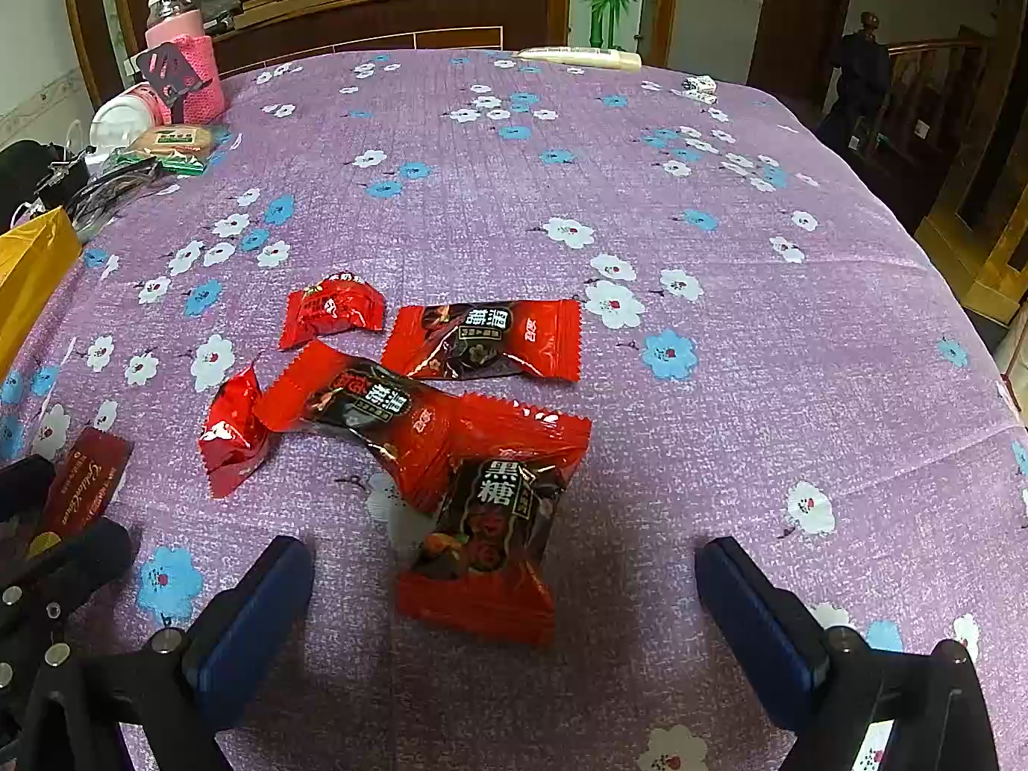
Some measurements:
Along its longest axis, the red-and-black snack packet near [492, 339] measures 0.06 m.
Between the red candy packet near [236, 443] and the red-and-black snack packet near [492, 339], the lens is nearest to the red candy packet.
